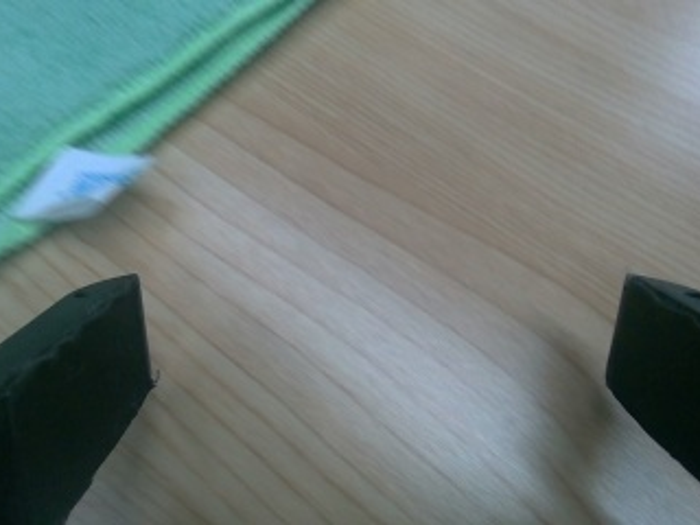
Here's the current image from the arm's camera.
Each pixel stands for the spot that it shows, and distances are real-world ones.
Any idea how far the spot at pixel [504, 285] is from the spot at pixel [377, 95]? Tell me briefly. Just about 7 centimetres.
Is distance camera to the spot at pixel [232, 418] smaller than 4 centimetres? nope
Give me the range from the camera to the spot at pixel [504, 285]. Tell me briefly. Close to 11 centimetres.
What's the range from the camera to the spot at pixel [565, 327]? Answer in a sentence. The camera is 11 centimetres from the spot at pixel [565, 327].
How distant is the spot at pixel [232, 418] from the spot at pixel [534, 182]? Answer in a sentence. The distance is about 9 centimetres.
